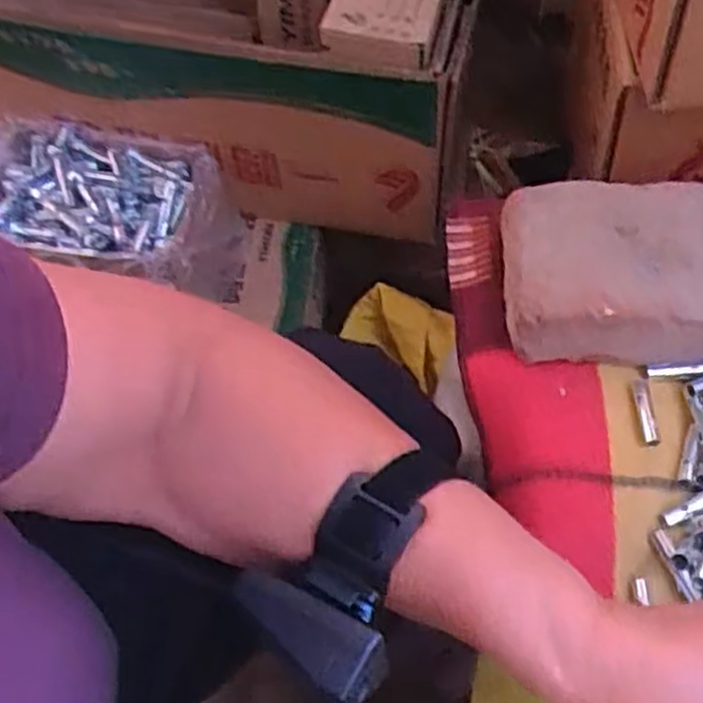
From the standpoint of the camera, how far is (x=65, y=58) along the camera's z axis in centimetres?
65.8

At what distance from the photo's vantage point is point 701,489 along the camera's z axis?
426mm

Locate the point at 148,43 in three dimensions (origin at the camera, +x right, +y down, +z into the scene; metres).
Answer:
(-0.147, -0.227, 0.643)

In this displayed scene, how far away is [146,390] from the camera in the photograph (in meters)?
0.334

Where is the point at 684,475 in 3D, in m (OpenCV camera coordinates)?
(0.197, 0.073, 0.437)

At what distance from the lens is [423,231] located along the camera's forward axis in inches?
28.08

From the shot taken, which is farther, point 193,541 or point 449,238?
point 449,238

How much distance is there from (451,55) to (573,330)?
9.87 inches

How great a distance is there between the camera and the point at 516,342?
47.5cm

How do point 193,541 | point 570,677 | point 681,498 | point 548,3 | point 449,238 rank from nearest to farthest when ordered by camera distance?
point 570,677, point 193,541, point 681,498, point 449,238, point 548,3

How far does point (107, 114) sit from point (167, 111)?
0.186 feet

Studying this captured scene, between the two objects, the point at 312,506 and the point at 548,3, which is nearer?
the point at 312,506

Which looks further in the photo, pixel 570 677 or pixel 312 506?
pixel 312 506

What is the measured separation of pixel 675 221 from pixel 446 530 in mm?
287

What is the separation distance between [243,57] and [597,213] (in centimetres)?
29.3

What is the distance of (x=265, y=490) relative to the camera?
334 millimetres

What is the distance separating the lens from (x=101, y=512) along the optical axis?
376 mm

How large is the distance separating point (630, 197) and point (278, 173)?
32.1 centimetres

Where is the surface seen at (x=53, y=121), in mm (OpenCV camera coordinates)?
(-246, -190, 728)

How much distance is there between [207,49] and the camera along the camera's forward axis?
0.631 meters

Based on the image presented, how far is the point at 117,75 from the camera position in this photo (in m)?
0.662

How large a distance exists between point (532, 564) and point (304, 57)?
0.441 m

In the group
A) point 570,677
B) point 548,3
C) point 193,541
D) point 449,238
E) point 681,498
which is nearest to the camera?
point 570,677
